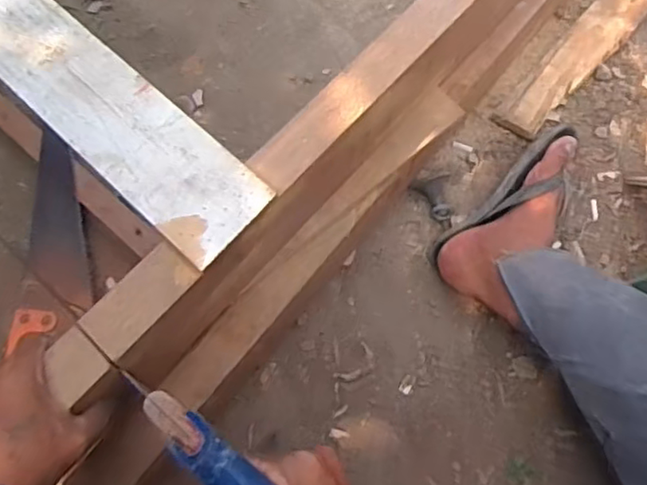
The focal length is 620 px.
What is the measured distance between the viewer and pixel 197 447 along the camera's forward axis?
18.05 inches

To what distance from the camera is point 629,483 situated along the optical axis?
23.89 inches

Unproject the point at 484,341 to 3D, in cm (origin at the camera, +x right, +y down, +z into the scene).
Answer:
(19.9, 11.6, 79.4)

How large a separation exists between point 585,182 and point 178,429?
63.9 cm

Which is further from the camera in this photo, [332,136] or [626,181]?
[626,181]

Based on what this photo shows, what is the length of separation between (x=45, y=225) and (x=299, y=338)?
350mm

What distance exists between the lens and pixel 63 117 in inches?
21.13

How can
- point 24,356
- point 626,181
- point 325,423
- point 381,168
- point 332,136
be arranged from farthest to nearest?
point 626,181, point 325,423, point 381,168, point 332,136, point 24,356

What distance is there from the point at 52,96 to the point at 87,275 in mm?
299

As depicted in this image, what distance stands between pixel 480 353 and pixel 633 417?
22.0 cm

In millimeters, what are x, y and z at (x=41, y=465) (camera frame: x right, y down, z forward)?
(-188, 144, 444)

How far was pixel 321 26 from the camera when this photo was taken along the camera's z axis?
92.9 centimetres

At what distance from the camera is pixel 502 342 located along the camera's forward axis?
793 millimetres

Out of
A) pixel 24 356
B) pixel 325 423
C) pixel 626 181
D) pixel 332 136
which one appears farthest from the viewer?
pixel 626 181

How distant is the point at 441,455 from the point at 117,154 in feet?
1.622

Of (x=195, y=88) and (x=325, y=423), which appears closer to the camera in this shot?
(x=325, y=423)

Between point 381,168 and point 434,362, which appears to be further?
point 434,362

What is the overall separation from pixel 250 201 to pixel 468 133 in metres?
0.459

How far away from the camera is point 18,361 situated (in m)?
0.467

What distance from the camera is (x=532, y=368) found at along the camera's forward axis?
78.1cm

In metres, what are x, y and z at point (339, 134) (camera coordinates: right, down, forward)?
(0.015, -0.101, 0.559)

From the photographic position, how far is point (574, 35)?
2.926 feet

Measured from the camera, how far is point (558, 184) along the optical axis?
2.495 ft
